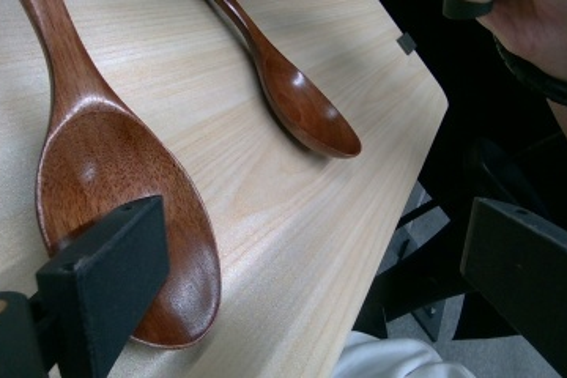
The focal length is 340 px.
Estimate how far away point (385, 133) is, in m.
0.247
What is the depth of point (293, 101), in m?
0.168
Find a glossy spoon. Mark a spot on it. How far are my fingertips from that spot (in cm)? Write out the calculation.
Where the fingertips would meet: at (314, 211), depth: about 11.4 cm
Glossy spoon: at (107, 164), depth: about 8.2 cm
Ahead = object depth - fingertip depth = 8.2 - 11.4 = -3.2 cm
Right of the fingertips: about -5.2 cm
Down from the fingertips: about -1.3 cm
Straight-line distance = sqrt(ahead^2 + right^2 + down^2) = sqrt((-3.2)^2 + (-5.2)^2 + (-1.3)^2) = 6.2 cm
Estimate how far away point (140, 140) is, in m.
0.088
